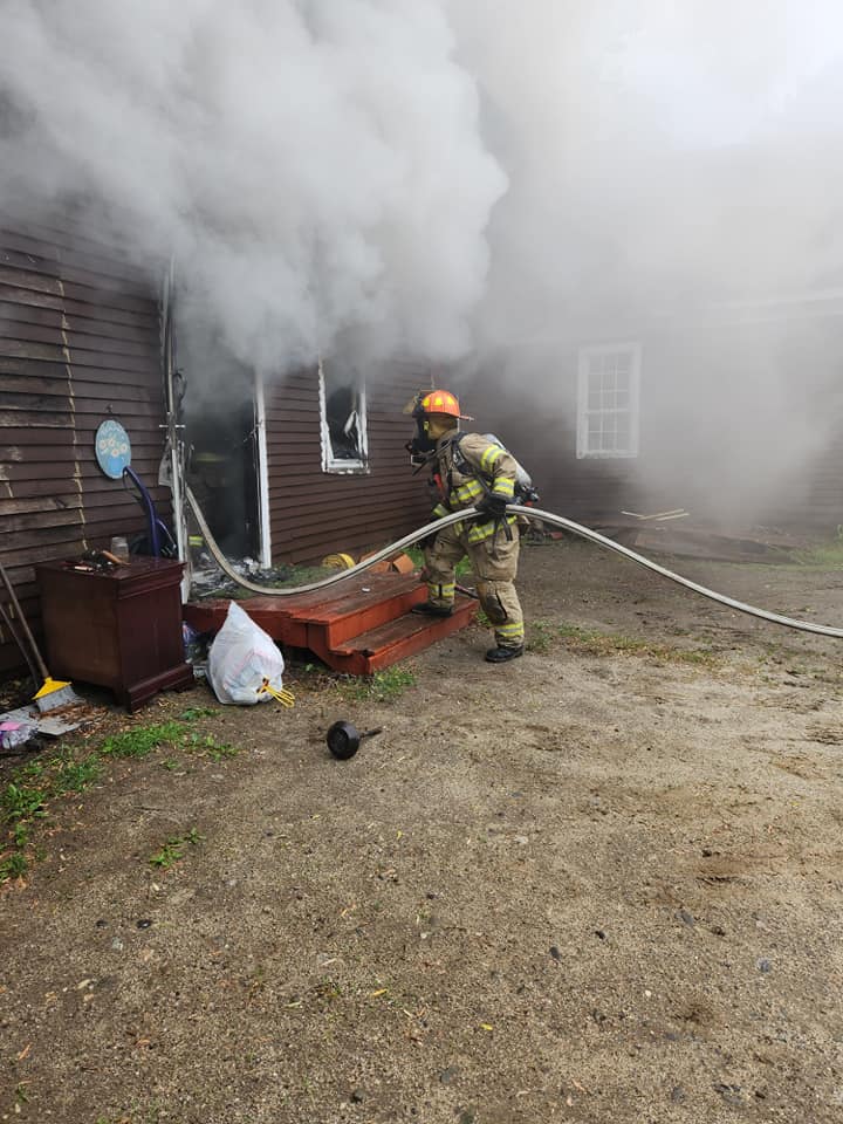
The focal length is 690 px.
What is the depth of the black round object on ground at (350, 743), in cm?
313.1
